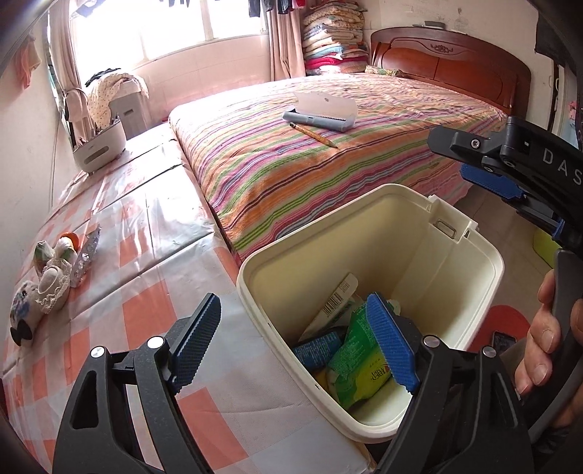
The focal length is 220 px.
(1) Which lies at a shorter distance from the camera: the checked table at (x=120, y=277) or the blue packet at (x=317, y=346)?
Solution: checked table
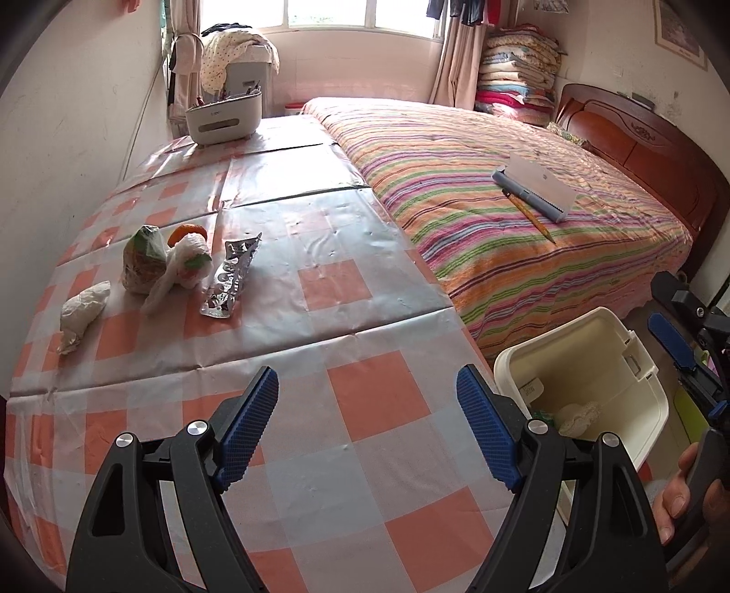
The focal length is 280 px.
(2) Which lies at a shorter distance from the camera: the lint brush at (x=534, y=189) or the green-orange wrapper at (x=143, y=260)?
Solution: green-orange wrapper
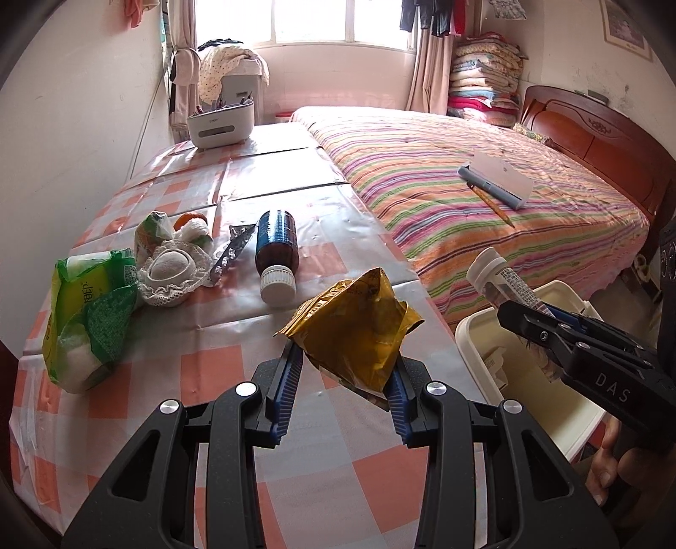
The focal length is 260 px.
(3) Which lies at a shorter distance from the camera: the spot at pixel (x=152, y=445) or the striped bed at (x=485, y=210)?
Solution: spot at pixel (x=152, y=445)
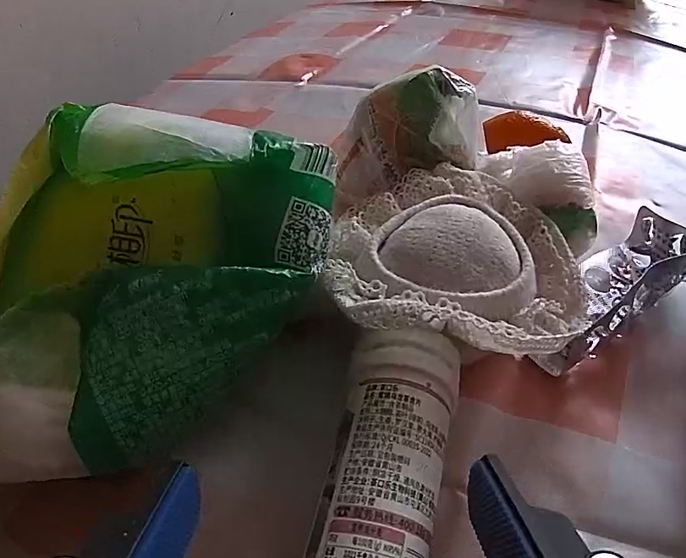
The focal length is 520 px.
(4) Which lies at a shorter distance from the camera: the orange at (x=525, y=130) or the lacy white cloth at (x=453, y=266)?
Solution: lacy white cloth
